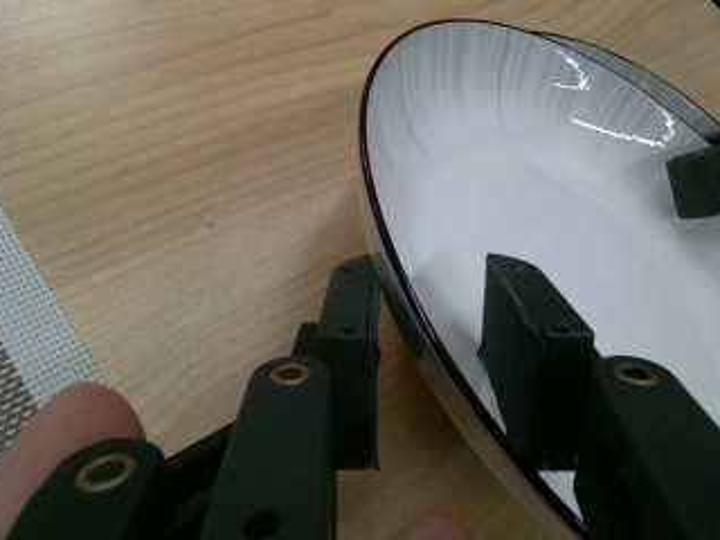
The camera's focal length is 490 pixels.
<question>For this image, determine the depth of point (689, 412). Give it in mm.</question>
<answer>~59 mm</answer>
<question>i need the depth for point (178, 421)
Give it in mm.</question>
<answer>~128 mm</answer>
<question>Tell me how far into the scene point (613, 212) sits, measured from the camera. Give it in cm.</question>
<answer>~19.0 cm</answer>
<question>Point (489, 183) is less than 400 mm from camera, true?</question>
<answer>yes</answer>
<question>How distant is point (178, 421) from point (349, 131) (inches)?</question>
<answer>~4.7 in</answer>
